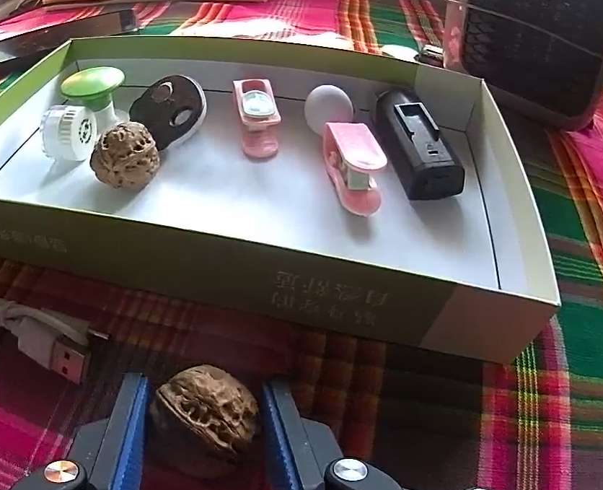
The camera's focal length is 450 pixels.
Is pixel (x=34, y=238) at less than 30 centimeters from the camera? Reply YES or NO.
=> YES
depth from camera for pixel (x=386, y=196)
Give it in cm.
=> 19.2
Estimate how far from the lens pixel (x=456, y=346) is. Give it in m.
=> 0.138
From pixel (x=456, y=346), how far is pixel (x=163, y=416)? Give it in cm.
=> 9.4
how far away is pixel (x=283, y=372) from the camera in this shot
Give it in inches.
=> 5.3
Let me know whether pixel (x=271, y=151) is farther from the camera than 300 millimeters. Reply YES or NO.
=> NO
